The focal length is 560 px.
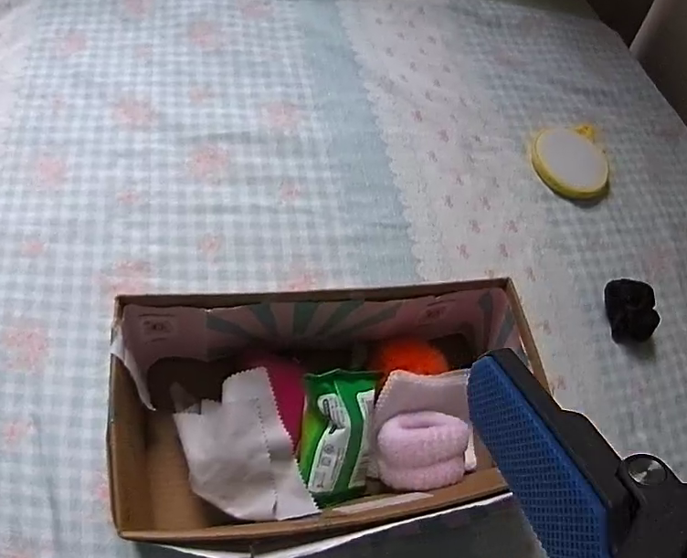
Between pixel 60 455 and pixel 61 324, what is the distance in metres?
0.121

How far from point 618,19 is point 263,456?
1092 millimetres

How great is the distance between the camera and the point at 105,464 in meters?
0.411

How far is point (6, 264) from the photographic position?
0.468 metres

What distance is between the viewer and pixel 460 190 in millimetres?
625

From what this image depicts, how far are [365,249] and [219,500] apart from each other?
0.931ft

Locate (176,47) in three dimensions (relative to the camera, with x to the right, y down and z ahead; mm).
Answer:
(-204, -289, 642)

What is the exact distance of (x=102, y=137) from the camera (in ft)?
1.834

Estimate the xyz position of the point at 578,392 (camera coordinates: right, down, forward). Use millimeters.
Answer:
(241, 120, 532)

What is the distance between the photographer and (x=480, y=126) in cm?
67.9

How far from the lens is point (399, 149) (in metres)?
0.635

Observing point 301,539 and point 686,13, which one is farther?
point 686,13

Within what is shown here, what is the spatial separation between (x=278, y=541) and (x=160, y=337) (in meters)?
0.189

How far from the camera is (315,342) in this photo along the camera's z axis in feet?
1.565

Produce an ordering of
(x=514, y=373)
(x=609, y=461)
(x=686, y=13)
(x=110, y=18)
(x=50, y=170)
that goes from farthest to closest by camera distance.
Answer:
(x=686, y=13)
(x=110, y=18)
(x=50, y=170)
(x=514, y=373)
(x=609, y=461)

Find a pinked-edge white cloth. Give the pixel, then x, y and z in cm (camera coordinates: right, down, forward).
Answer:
(244,454), at (-6.8, 13.0, 39.7)

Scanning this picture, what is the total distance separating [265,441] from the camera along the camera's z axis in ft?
1.329

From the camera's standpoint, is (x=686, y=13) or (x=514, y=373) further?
(x=686, y=13)
